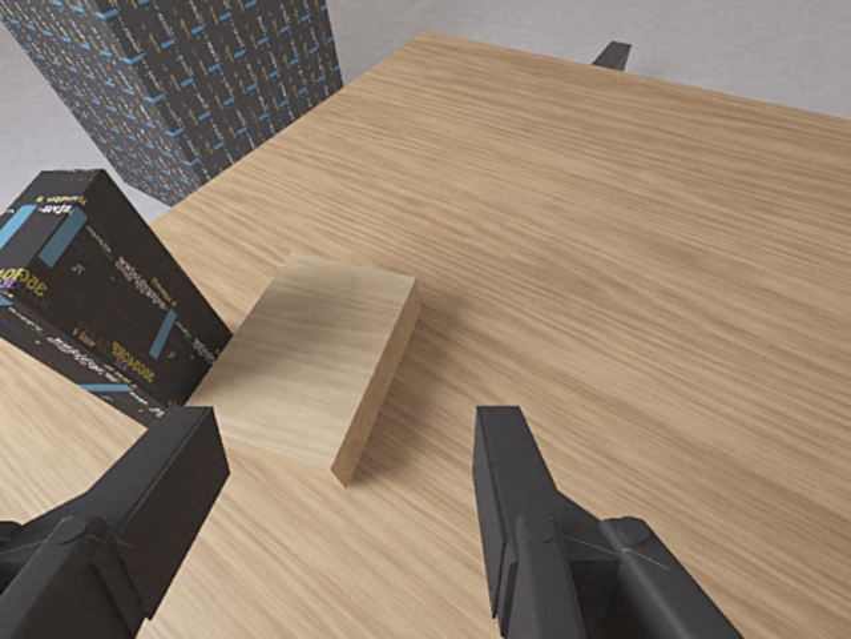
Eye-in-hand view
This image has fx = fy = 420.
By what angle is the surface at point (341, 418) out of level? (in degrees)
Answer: ~0 deg
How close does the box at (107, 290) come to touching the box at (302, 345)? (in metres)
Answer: ~0.006 m
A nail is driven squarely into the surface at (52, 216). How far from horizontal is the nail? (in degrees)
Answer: ~90 deg
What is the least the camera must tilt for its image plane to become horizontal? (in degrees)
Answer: ~36 deg
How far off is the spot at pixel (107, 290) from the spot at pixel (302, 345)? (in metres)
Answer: ~0.104 m
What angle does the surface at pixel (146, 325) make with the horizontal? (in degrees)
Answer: ~90 deg
